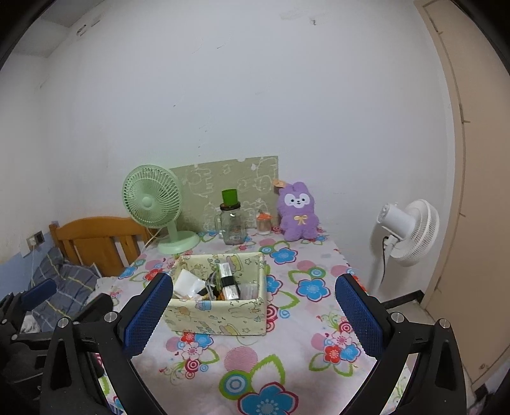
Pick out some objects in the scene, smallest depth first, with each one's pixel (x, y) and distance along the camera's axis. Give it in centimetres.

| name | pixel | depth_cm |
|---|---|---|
| patterned fabric storage box | [241, 317] | 29.5 |
| green desk fan | [152, 195] | 53.4 |
| white standing fan | [414, 229] | 57.3 |
| glass jar | [230, 225] | 66.1 |
| purple plush toy | [295, 204] | 66.7 |
| small orange-lidded jar | [264, 224] | 71.5 |
| green patterned board | [203, 184] | 75.6 |
| wooden headboard | [88, 241] | 82.2 |

